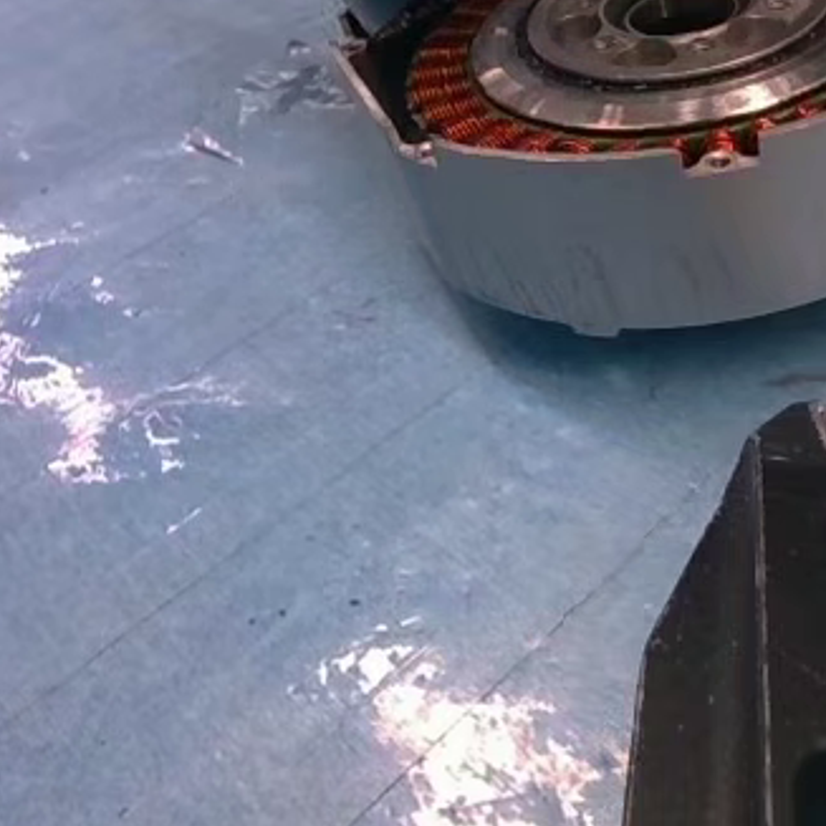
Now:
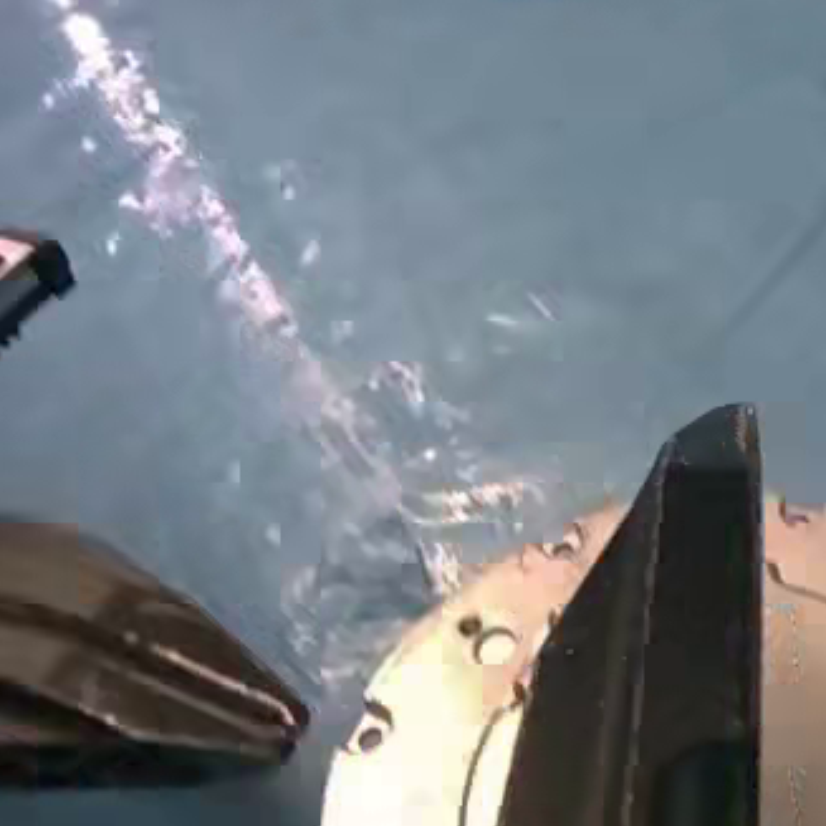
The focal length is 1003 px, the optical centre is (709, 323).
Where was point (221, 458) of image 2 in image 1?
[60, 44]
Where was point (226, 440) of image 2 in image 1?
[63, 34]
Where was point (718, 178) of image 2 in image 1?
out of view
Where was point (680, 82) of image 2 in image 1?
out of view
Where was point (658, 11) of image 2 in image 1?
out of view
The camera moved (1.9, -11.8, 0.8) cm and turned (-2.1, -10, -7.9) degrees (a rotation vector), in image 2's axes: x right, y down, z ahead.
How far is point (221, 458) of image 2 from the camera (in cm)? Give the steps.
Same point in image 1: (60, 44)
Lens distortion: too large to triangulate
Estimated depth: about 23.0 cm
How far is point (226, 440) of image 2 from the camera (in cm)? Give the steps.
Same point in image 1: (63, 34)
Lens distortion: too large to triangulate
Estimated depth: about 23.4 cm
